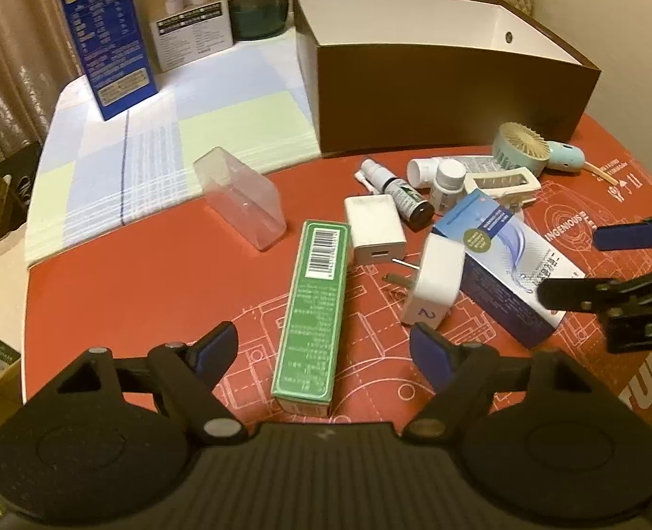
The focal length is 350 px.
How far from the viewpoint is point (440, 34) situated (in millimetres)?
449

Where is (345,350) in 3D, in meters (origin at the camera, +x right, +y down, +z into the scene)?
(0.013, 0.059, 0.237)

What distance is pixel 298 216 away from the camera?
30.4 centimetres

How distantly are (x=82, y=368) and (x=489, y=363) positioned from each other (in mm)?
112

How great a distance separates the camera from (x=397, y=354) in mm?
234

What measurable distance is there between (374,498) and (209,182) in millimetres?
267

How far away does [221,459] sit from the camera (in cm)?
5.3

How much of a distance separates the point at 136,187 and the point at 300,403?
0.929ft

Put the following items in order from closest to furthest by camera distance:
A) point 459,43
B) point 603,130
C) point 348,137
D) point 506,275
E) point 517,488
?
point 517,488
point 506,275
point 348,137
point 603,130
point 459,43

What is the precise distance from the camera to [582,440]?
4.8 cm

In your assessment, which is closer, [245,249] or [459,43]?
[245,249]

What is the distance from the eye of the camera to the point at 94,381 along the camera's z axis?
0.080 m

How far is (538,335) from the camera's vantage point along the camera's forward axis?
8.36 inches

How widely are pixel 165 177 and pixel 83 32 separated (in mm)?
235

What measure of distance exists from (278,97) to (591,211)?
402 millimetres

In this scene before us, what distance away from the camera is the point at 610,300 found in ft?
0.412

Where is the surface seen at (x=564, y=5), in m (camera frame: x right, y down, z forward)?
(0.700, -0.735, 0.618)

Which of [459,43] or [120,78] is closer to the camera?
[120,78]

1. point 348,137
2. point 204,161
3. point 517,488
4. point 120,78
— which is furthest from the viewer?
point 120,78

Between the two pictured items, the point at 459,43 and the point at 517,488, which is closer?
the point at 517,488

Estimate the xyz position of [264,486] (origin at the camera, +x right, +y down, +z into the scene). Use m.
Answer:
(-0.010, 0.036, 0.047)

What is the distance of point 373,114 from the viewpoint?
12.03 inches
